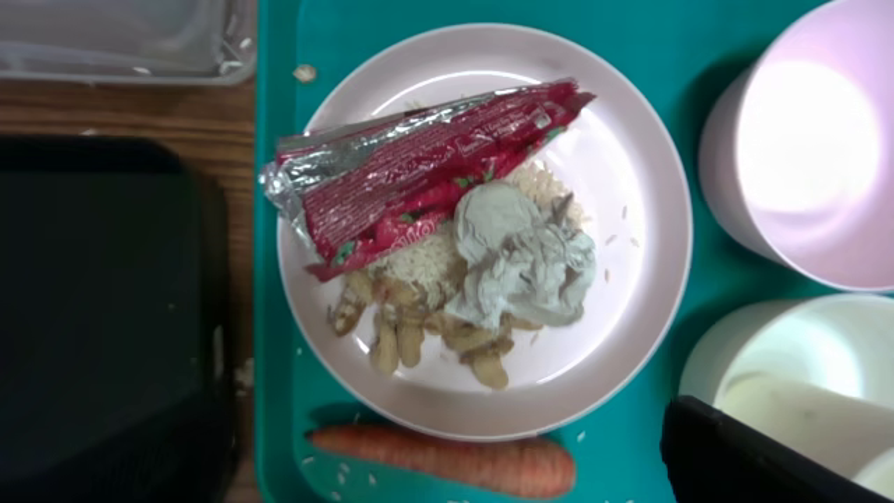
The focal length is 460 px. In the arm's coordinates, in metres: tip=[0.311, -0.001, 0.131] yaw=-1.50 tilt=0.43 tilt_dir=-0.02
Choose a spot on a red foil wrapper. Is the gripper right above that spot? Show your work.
Red foil wrapper: at (418, 166)
Where the gripper would land: (435, 318)
Offset right in the picture ≈ -0.008 m
Offset up in the picture ≈ 0.064 m
Picture right, in the arm's axes = (cos(yaw), sin(yaw)) = (cos(-1.50), sin(-1.50)) = (0.071, -0.997)
Picture up, in the arm's axes = (-sin(yaw), cos(yaw)) = (0.997, 0.071)
Move = offset right · picture right + offset up · picture up = -0.008 · (0.071, -0.997) + 0.064 · (0.997, 0.071) = (0.063, 0.013) m
Target = tip + move = (0.311, -0.001) + (0.063, 0.013) = (0.374, 0.012) m
Distance to move = √(0.063² + 0.013²) = 0.064 m
Lined up (within 0.02 m)? 0.064 ≥ 0.02, so no
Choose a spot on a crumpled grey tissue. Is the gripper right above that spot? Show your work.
Crumpled grey tissue: at (524, 266)
Where the gripper would land: (435, 318)
Offset right in the picture ≈ 0.031 m
Offset up in the picture ≈ 0.027 m
Picture right, in the arm's axes = (cos(yaw), sin(yaw)) = (cos(-1.50), sin(-1.50)) = (0.071, -0.997)
Picture up, in the arm's axes = (-sin(yaw), cos(yaw)) = (0.997, 0.071)
Move = offset right · picture right + offset up · picture up = 0.031 · (0.071, -0.997) + 0.027 · (0.997, 0.071) = (0.029, -0.029) m
Target = tip + move = (0.311, -0.001) + (0.029, -0.029) = (0.340, -0.030) m
Distance to move = √(0.029² + (-0.029)²) = 0.041 m
Lined up (within 0.02 m)? 0.041 ≥ 0.02, so no
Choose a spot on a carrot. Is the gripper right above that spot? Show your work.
Carrot: at (447, 461)
Where the gripper would land: (435, 318)
Offset right in the picture ≈ 0.006 m
Offset up in the picture ≈ -0.069 m
Picture right, in the arm's axes = (cos(yaw), sin(yaw)) = (cos(-1.50), sin(-1.50)) = (0.071, -0.997)
Picture up, in the arm's axes = (-sin(yaw), cos(yaw)) = (0.997, 0.071)
Move = offset right · picture right + offset up · picture up = 0.006 · (0.071, -0.997) + (-0.069) · (0.997, 0.071) = (-0.068, -0.011) m
Target = tip + move = (0.311, -0.001) + (-0.068, -0.011) = (0.243, -0.012) m
Distance to move = √((-0.068)² + (-0.011)²) = 0.069 m
Lined up (within 0.02 m)? 0.069 ≥ 0.02, so no
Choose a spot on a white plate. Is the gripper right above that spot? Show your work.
White plate: at (630, 210)
Where the gripper would land: (435, 318)
Offset right in the picture ≈ 0.095 m
Offset up in the picture ≈ 0.050 m
Picture right, in the arm's axes = (cos(yaw), sin(yaw)) = (cos(-1.50), sin(-1.50)) = (0.071, -0.997)
Picture up, in the arm's axes = (-sin(yaw), cos(yaw)) = (0.997, 0.071)
Move = offset right · picture right + offset up · picture up = 0.095 · (0.071, -0.997) + 0.050 · (0.997, 0.071) = (0.057, -0.091) m
Target = tip + move = (0.311, -0.001) + (0.057, -0.091) = (0.368, -0.092) m
Distance to move = √(0.057² + (-0.091)²) = 0.107 m
Lined up (within 0.02 m)? 0.107 ≥ 0.02, so no
